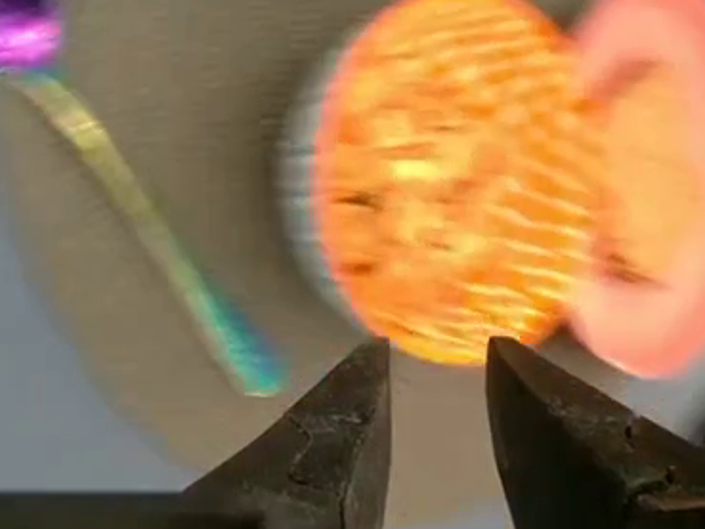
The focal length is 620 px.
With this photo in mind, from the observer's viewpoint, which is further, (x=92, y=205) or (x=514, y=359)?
(x=92, y=205)

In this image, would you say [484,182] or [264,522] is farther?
[484,182]

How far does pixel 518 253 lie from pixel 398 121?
0.224ft

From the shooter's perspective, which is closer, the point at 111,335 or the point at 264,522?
the point at 264,522

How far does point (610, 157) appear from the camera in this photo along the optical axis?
292 mm

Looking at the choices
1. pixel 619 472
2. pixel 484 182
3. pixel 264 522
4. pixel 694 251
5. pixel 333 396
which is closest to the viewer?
pixel 264 522

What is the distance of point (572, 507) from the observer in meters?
0.070

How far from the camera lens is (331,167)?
0.187m

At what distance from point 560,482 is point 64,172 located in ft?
0.542

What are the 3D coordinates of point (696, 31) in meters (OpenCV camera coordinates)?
(0.184, -0.125, 0.319)

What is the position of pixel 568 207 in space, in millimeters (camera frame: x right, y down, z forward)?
(85, -23, 239)

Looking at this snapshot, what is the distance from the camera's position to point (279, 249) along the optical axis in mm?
222

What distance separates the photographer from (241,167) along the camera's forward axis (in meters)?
0.212

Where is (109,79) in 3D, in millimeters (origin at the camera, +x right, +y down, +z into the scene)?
(-72, -55, 188)

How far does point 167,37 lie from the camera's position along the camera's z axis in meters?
0.194

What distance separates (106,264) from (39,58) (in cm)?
6.1

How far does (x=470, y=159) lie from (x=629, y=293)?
156 millimetres

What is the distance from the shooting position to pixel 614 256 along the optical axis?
30.5 centimetres

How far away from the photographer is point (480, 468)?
29.1 cm

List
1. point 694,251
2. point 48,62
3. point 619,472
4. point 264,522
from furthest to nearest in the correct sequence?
point 694,251 > point 48,62 > point 619,472 > point 264,522

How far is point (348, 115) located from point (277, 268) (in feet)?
0.209

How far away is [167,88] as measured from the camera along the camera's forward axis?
0.196m

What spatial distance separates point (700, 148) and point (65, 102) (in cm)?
32.0
